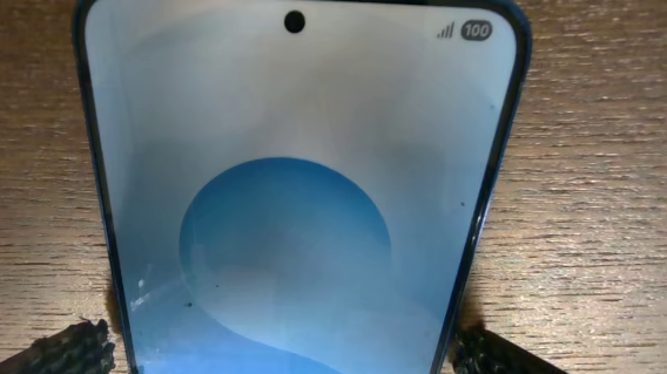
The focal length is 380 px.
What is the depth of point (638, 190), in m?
0.078
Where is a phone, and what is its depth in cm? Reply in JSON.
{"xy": [300, 119], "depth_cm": 7.2}
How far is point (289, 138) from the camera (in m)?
0.073
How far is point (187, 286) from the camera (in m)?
0.088
